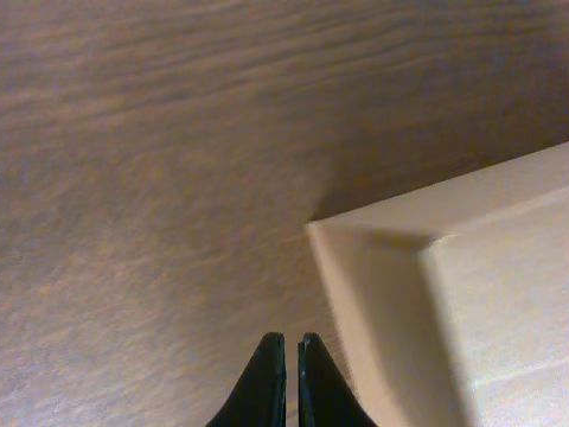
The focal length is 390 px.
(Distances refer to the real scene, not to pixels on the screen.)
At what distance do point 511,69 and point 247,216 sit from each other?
0.146m

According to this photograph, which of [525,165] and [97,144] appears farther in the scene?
[525,165]

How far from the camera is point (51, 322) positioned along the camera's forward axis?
6.02 inches

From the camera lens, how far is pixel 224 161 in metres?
0.163

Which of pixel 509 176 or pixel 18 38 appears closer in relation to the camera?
pixel 18 38

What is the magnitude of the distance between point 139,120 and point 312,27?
8.4cm

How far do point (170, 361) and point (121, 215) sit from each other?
2.47 inches

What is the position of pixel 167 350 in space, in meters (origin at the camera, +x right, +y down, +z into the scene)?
(-0.048, 0.056, 0.159)

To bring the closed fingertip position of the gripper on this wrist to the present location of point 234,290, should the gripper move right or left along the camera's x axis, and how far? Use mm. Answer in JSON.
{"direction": "left", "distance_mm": 24}

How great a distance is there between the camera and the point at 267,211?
0.165 meters

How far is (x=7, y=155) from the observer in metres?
0.152

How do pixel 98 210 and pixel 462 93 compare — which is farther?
pixel 462 93

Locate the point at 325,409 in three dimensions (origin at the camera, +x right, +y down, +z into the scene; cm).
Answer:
(0.6, 3.0, 5.9)

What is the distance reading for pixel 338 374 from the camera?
0.071 metres

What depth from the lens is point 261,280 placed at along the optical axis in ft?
0.538

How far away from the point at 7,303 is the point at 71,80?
0.090 meters

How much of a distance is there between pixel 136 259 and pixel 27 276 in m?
0.041

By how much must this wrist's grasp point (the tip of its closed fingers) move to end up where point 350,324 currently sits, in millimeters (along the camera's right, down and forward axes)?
(27, 15, 74)

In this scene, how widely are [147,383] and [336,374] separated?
11.6 centimetres

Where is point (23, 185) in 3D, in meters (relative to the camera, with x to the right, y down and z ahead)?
(-0.102, -0.011, 0.152)

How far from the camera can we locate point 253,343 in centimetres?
16.3

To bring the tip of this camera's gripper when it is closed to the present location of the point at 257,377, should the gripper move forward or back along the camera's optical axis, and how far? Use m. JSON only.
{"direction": "back", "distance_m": 0.025}

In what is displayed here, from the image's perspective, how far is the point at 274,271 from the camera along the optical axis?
0.165 metres

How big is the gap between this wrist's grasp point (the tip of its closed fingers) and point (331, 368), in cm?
2.4

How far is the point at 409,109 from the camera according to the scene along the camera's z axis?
0.571ft
